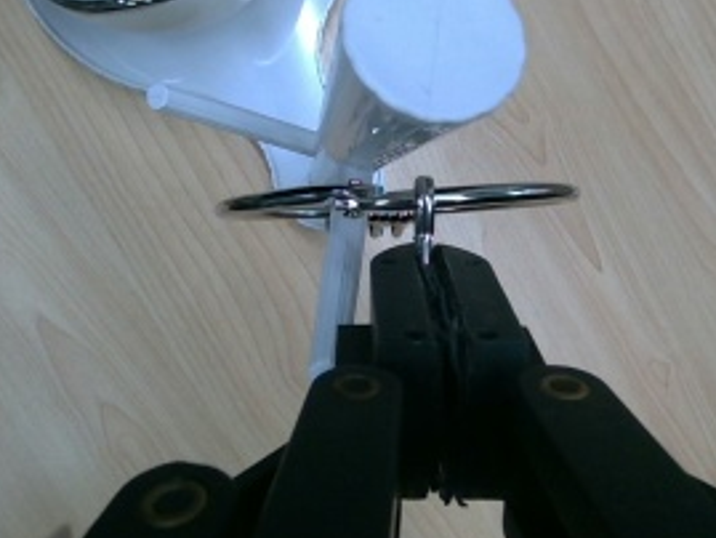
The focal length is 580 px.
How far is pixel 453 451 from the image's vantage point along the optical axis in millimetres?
81

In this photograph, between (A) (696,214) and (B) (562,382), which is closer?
(B) (562,382)

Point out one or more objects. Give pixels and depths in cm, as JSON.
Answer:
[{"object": "short pegs", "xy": [211, 105], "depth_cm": 15.5}, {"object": "white post", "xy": [424, 49], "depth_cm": 6.1}]

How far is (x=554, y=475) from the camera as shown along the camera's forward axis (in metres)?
0.060

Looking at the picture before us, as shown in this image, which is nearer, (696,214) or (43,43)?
(43,43)

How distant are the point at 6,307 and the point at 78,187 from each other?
73 mm

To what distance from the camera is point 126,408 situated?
315 mm

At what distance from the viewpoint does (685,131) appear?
32.9 cm

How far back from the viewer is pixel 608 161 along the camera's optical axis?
1.072ft

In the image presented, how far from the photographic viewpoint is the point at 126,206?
1.007ft

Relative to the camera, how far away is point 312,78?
12.03 inches

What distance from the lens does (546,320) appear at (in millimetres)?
333

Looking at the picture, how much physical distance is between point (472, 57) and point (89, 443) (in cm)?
31.9

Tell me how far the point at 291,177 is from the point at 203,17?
87mm

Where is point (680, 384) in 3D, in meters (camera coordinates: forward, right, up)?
(0.346, 0.196, -0.070)

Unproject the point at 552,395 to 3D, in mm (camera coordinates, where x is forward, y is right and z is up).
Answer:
(69, 23, -15)

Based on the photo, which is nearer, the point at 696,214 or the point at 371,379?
the point at 371,379
